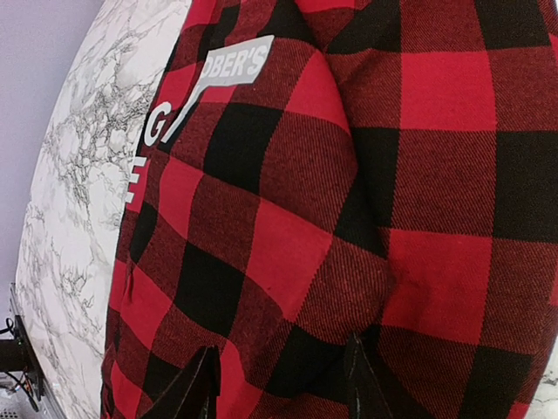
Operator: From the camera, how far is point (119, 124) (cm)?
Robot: 26.9 centimetres
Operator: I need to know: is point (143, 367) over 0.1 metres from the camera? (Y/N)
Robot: Y
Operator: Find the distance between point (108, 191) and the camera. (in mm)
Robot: 253 millimetres
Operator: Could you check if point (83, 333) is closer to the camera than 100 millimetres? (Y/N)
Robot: N
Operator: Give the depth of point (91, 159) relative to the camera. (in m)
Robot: 0.293 metres
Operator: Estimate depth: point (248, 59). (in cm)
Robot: 14.2 centimetres
